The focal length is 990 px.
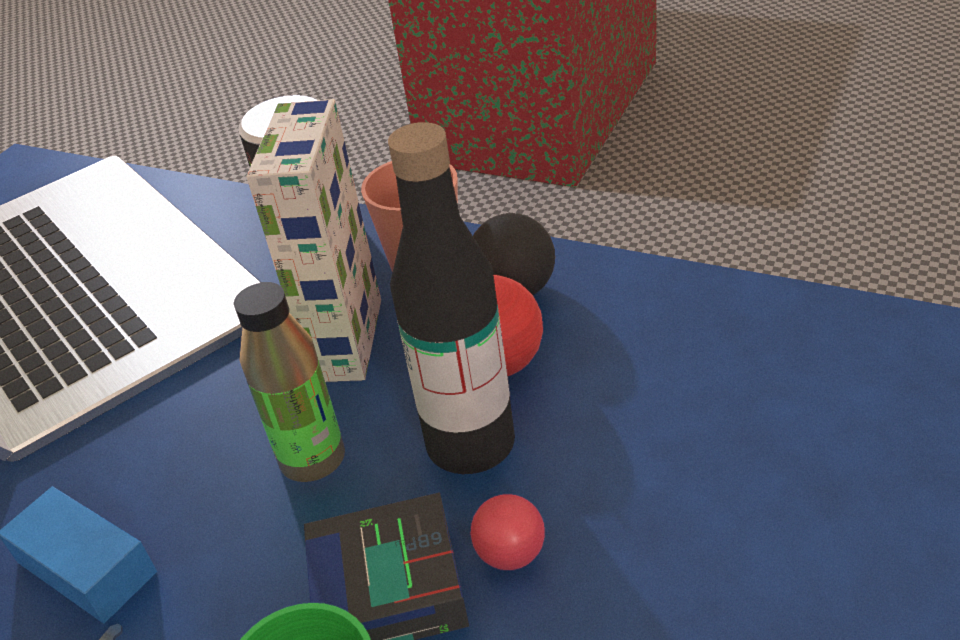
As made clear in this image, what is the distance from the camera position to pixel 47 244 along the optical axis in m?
0.875

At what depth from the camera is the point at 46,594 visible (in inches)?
23.72

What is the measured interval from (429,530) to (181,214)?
0.452 meters

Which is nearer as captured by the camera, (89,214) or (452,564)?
(452,564)

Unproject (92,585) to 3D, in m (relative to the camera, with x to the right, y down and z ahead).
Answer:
(-0.221, 0.152, 0.565)

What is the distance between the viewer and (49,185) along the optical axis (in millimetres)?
953

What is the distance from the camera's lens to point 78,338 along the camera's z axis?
2.517 feet

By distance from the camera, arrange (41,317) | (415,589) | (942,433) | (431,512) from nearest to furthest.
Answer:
(415,589) < (431,512) < (942,433) < (41,317)

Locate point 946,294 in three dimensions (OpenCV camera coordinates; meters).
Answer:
(0.806, -0.044, 1.710)

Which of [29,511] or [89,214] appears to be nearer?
[29,511]

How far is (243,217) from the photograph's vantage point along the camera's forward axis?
0.894 metres

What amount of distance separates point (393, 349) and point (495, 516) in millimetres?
213

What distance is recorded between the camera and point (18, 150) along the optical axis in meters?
1.040

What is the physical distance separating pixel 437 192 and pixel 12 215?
57.7cm

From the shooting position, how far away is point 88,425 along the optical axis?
0.711 m

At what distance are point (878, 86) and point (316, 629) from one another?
7.028ft

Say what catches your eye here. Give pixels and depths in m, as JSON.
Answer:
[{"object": "bottle", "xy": [447, 312], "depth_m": 0.548}]

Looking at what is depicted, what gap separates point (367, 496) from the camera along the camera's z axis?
24.89 inches
